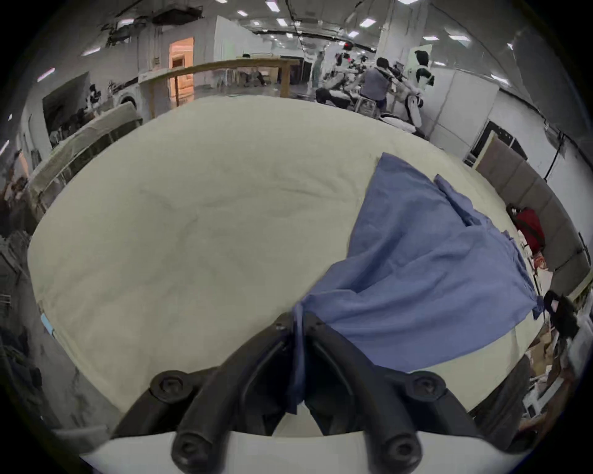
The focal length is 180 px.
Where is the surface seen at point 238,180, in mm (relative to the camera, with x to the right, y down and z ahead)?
(-81, -80, 228)

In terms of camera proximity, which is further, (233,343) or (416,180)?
(416,180)

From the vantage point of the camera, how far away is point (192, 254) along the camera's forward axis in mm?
148

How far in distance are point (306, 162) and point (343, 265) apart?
19.8cm

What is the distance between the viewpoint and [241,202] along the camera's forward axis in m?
0.20

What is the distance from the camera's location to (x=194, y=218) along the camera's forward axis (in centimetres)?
17.6

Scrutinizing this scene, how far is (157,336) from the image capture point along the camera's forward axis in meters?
0.10

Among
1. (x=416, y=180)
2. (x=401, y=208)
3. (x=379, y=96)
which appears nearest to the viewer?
(x=401, y=208)

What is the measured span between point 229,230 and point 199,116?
58.0 cm

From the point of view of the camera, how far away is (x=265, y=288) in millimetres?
139

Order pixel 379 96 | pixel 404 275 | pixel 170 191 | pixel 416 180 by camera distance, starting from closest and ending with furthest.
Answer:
pixel 404 275, pixel 170 191, pixel 416 180, pixel 379 96

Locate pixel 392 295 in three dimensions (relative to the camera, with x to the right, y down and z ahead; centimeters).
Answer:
(9.1, 5.5, 14.5)

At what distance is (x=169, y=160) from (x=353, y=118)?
72.3cm

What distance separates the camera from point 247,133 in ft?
1.14

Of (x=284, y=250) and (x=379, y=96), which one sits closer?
(x=284, y=250)

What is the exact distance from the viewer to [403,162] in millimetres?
317

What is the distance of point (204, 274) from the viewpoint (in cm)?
13.8

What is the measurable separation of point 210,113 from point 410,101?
255.1 centimetres

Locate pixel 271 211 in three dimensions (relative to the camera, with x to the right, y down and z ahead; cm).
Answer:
(-2.8, -2.9, 19.5)

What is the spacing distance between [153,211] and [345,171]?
296mm

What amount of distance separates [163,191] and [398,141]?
73.2cm

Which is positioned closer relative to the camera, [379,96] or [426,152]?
[426,152]

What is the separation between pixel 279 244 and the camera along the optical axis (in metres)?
0.17
